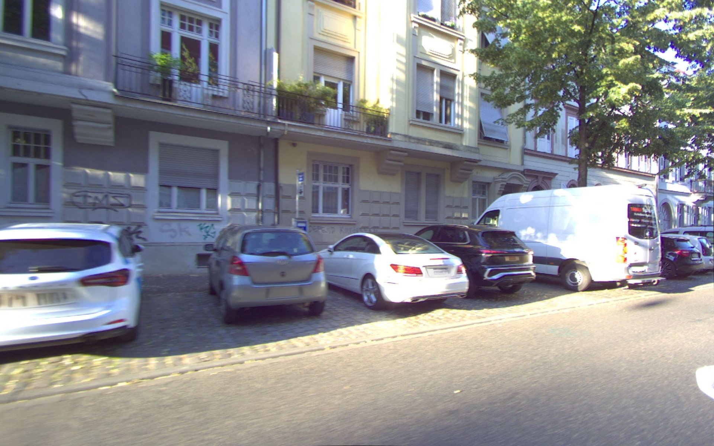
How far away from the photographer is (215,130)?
433 inches

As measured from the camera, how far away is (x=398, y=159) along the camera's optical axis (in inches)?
540

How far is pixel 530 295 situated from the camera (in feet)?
27.6

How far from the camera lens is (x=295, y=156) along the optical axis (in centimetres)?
1226

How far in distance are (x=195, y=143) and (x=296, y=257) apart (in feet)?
22.2

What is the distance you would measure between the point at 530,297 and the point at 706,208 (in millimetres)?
33626

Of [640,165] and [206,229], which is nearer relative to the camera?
[206,229]

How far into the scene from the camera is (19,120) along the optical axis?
8769mm

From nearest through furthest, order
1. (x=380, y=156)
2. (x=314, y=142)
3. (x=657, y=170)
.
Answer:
(x=314, y=142) → (x=380, y=156) → (x=657, y=170)

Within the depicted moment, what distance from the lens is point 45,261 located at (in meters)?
3.80

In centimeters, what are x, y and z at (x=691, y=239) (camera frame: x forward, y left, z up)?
(1394, -1262, -49)

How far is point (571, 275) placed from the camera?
31.0 ft

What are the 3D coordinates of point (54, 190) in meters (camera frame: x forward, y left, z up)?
(9.09, 7.57, 0.83)

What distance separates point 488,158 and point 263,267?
13.9m

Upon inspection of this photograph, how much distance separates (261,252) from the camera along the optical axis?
5617 mm

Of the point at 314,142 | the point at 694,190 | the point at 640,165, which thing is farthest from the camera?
the point at 694,190

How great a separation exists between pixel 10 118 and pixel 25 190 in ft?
5.46

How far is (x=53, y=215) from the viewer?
909cm

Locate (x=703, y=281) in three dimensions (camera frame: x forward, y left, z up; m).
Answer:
(11.34, -10.63, -1.66)

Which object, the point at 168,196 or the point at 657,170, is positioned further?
the point at 657,170

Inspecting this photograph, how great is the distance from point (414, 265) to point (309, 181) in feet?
23.2

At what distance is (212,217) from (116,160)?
2799 mm

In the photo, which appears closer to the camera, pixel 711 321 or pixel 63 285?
pixel 63 285
